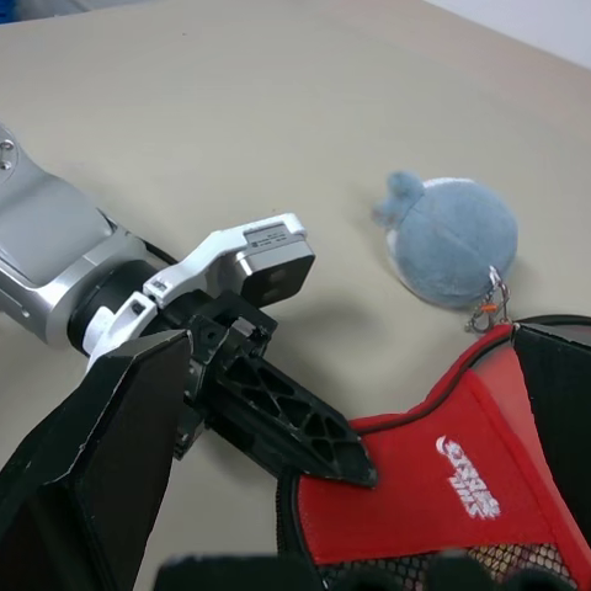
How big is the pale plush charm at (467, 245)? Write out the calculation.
Actual size ≈ 7.4 cm
Endpoints: (387, 236), (516, 251)
Size in pixels = √((516 - 387)² + (251 - 236)²) = 130 px
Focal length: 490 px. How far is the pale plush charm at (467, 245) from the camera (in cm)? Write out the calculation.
Depth = focal length · actual size / size in pixels = 490 · 7.4 / 130 = 27.9 cm
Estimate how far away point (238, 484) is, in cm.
21.1
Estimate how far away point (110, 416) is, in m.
0.065
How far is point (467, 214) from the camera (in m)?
0.277
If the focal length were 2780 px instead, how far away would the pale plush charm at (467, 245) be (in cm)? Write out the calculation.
Depth = focal length · actual size / size in pixels = 2780 · 7.4 / 130 = 158.2 cm
